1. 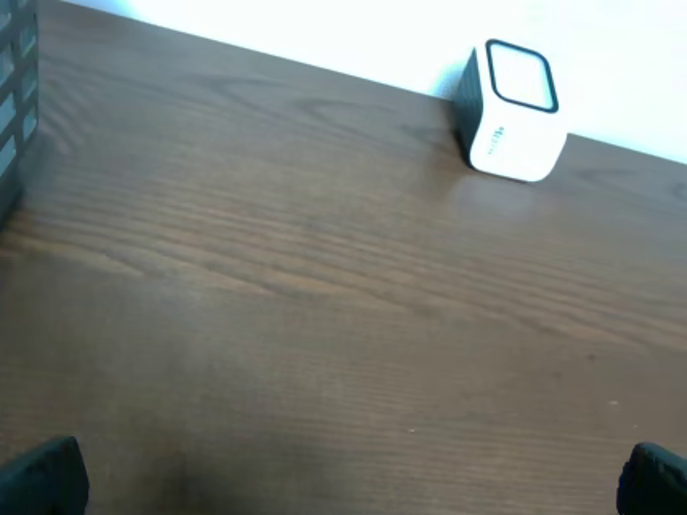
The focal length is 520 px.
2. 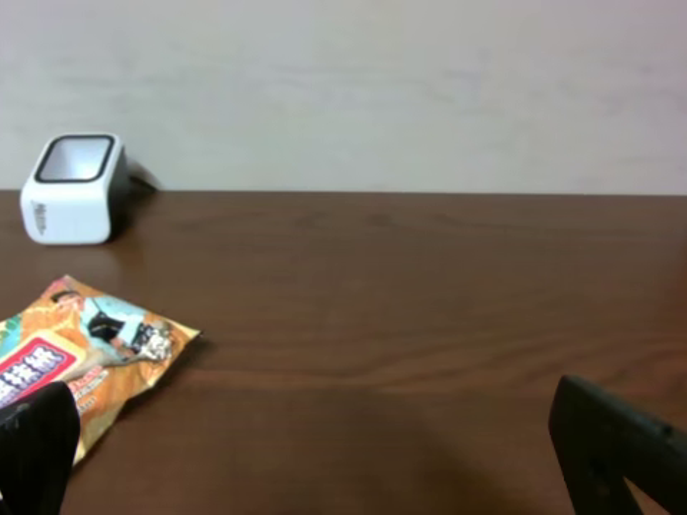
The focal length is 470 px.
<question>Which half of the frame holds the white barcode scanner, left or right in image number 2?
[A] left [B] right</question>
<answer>A</answer>
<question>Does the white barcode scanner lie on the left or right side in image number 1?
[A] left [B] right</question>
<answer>B</answer>
